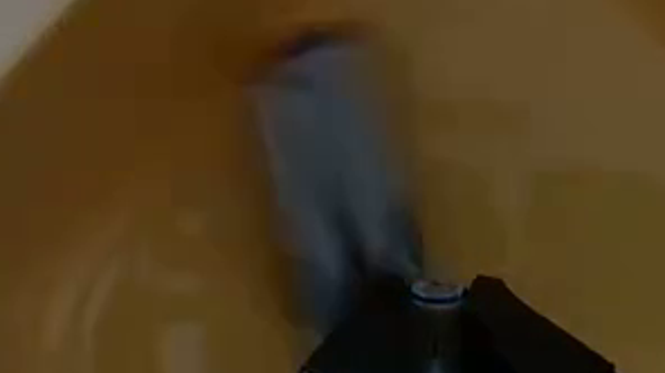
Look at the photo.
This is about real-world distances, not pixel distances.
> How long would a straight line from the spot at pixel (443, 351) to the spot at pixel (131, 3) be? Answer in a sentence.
Taking depth into account, the spot at pixel (443, 351) and the spot at pixel (131, 3) are 7.1 cm apart.
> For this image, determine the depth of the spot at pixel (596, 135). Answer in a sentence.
The depth of the spot at pixel (596, 135) is 11.6 cm.
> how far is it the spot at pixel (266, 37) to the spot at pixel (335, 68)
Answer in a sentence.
The real-world distance between the spot at pixel (266, 37) and the spot at pixel (335, 68) is approximately 1.4 cm.
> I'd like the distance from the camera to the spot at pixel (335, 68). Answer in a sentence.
The camera sees the spot at pixel (335, 68) at a depth of 10.4 cm.
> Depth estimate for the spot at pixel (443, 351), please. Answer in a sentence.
Measured from the camera, the spot at pixel (443, 351) is 9.3 cm away.
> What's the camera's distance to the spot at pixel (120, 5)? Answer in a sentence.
The estimated depth of the spot at pixel (120, 5) from the camera is 11.4 cm.
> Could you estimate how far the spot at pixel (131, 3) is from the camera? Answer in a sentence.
From where the picture was taken, the spot at pixel (131, 3) is about 11.4 cm away.
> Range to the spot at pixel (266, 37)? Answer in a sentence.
The range from the camera to the spot at pixel (266, 37) is 11.2 cm.
